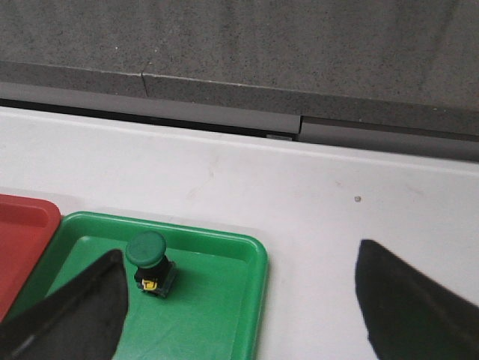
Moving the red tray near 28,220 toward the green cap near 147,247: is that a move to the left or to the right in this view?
right
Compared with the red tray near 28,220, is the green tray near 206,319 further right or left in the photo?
right
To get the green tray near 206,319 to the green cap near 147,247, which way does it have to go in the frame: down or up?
up
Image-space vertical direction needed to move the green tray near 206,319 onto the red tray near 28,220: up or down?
up
